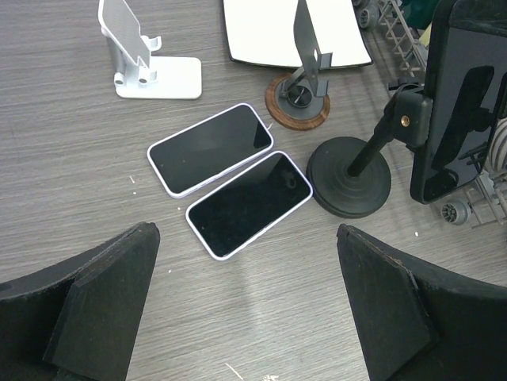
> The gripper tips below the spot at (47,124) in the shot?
Yes.
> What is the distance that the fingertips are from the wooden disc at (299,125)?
The fingertips are 300 millimeters from the wooden disc at (299,125).
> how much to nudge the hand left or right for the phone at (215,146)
It comes to 43 millimeters left.
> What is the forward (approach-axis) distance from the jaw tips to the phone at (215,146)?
That'd be 211 millimeters.
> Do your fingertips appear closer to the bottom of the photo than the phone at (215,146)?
Yes.
